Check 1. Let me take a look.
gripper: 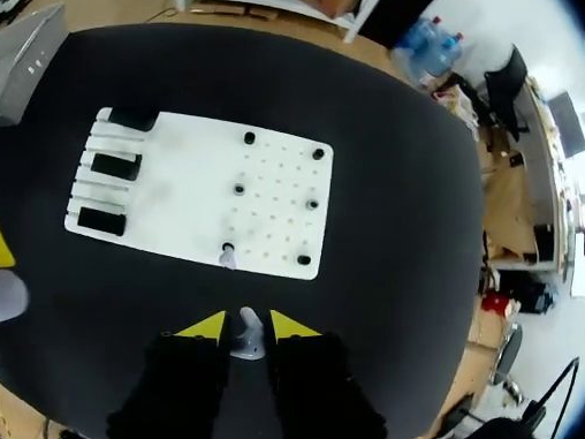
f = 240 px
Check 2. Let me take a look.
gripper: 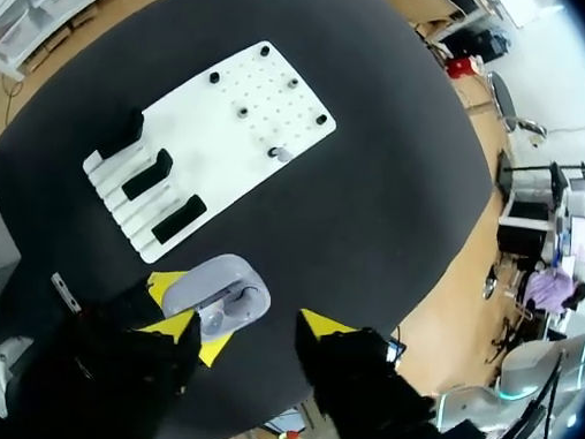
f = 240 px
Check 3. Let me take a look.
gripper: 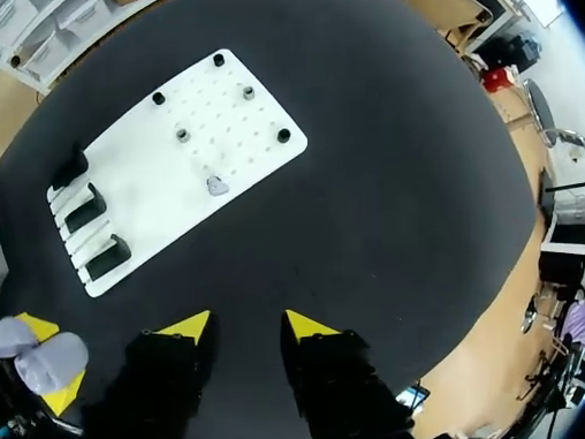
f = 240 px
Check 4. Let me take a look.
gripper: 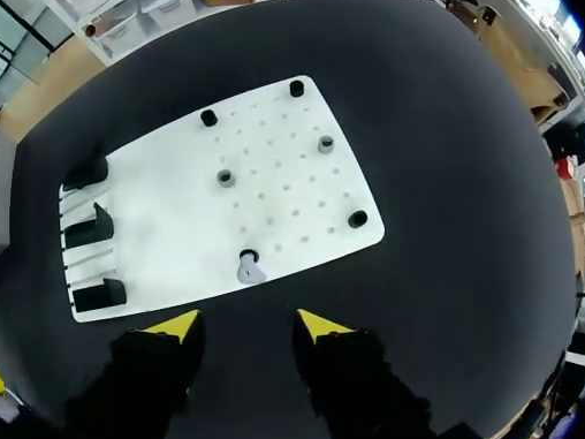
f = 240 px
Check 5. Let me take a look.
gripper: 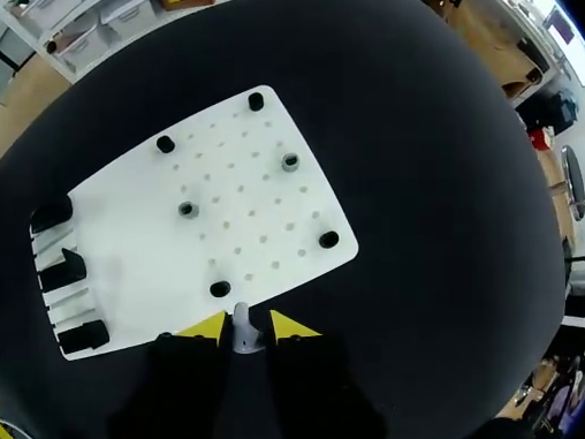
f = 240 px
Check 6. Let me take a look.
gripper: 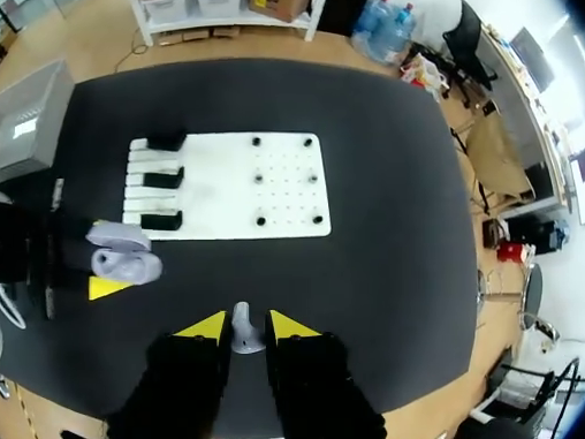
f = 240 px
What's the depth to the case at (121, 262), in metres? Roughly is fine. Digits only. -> 0.13
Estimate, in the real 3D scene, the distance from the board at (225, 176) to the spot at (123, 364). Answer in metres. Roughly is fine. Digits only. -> 0.33
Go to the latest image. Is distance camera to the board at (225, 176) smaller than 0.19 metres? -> nope
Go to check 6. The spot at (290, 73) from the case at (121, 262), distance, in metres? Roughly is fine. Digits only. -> 0.42
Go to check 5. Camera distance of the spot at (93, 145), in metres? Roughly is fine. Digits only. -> 0.18
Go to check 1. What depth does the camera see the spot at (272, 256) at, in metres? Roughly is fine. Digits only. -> 0.25
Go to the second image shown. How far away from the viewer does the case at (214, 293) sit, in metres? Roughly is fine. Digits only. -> 0.10
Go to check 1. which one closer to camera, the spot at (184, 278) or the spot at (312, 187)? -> spot at (184, 278)
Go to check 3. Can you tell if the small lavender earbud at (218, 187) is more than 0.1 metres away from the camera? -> yep
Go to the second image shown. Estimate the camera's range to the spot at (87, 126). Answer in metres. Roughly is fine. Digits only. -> 0.21
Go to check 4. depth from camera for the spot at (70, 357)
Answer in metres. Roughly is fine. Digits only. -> 0.15
